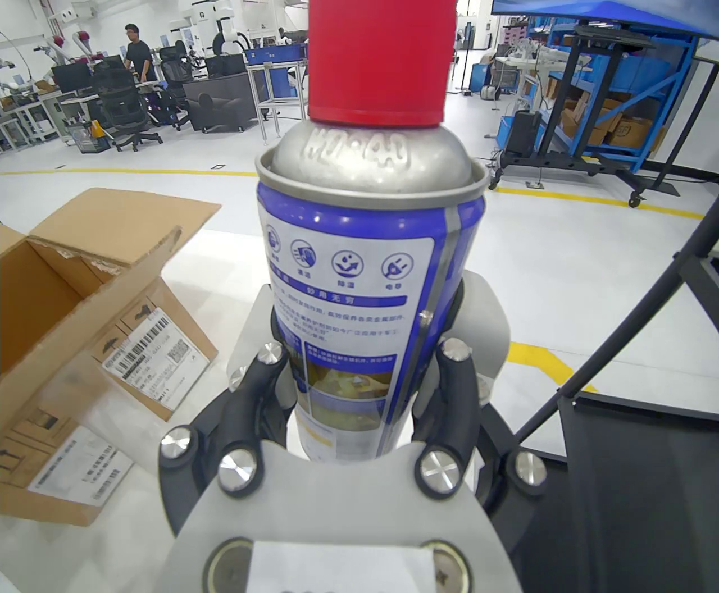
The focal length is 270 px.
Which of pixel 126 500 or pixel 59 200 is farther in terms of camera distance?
pixel 59 200

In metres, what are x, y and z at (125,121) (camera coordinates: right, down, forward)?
(-3.059, -2.255, 3.465)

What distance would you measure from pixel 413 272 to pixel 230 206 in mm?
2301

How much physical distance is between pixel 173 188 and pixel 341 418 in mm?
2982

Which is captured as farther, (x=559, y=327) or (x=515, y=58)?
(x=515, y=58)

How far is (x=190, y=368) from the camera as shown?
34.0 cm

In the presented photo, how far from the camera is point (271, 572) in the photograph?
0.042 m

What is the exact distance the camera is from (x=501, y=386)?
0.868 metres

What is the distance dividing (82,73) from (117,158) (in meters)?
1.213

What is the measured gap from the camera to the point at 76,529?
0.819 feet

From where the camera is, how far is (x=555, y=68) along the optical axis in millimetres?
1815

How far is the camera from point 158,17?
408.5cm

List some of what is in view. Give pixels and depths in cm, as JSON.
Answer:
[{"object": "can", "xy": [365, 270], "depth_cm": 6.1}]

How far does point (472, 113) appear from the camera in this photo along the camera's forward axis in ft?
10.999

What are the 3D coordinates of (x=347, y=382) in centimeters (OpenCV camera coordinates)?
(-0.1, 3.1, 8.5)

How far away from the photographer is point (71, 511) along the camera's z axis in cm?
22.9

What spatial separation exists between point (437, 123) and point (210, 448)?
3.94 inches

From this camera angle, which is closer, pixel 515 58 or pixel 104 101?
pixel 515 58
